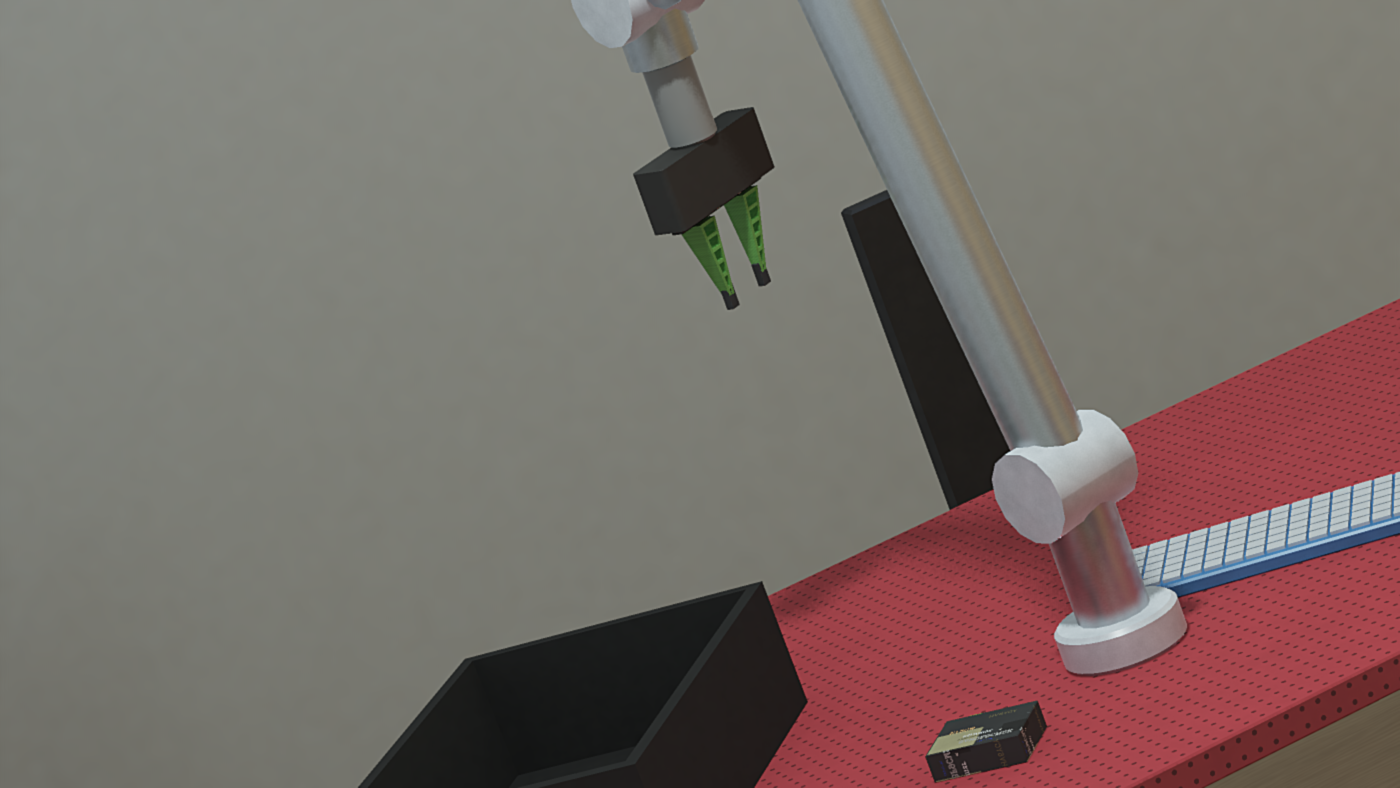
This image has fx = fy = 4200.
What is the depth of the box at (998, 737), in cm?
355.1
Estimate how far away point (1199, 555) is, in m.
3.694
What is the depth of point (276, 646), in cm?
611.9
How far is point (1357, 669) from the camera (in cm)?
333.4
